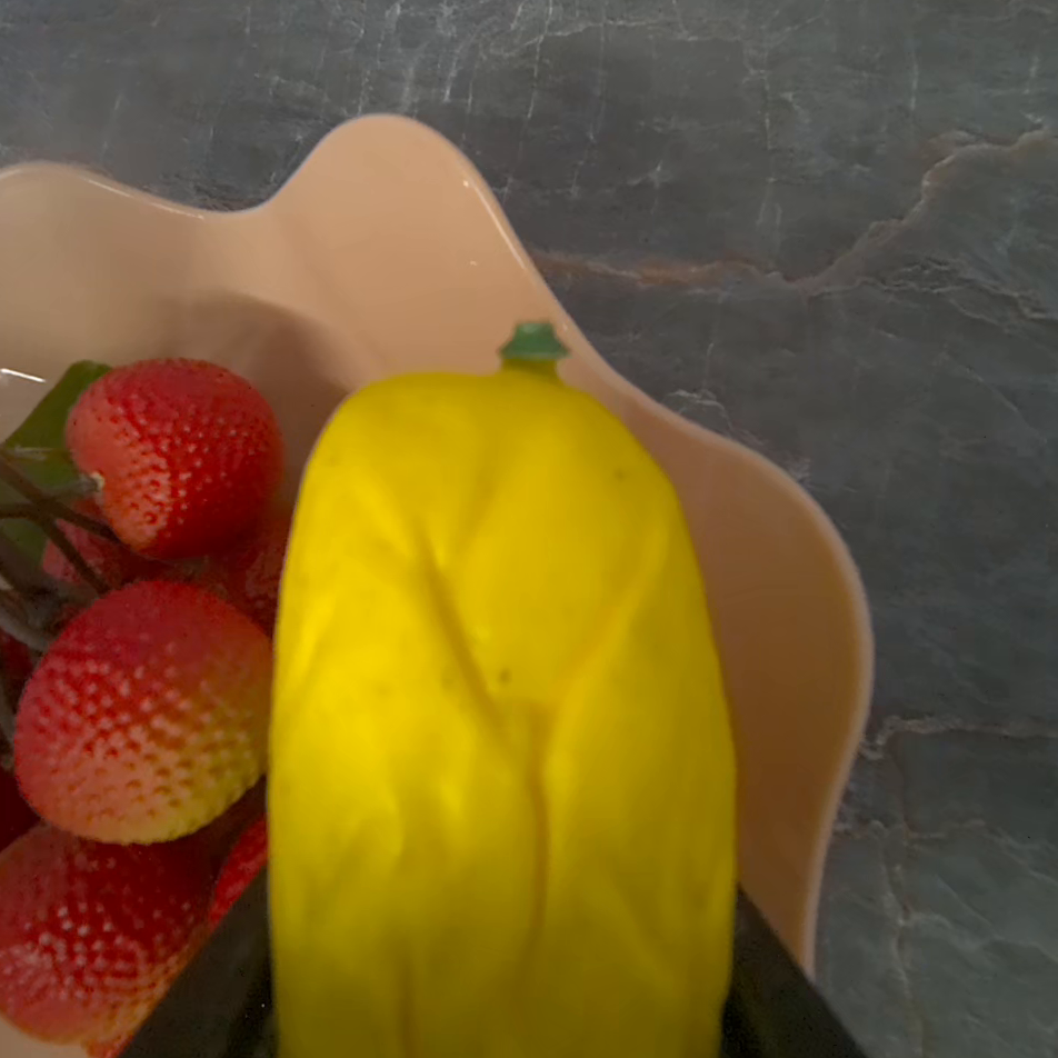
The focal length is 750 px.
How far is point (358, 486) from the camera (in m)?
0.063
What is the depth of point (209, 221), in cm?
16.3
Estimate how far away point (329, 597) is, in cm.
6.2
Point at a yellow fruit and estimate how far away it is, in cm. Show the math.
Location: (502, 758)
Edges: (271, 742), (731, 742)
Size in the image = 731 - 271 = 460 px
True size ≈ 3.9 cm
Distance = focal length × true size / size in the image = 750 × 3.9 / 460 = 6.4 cm
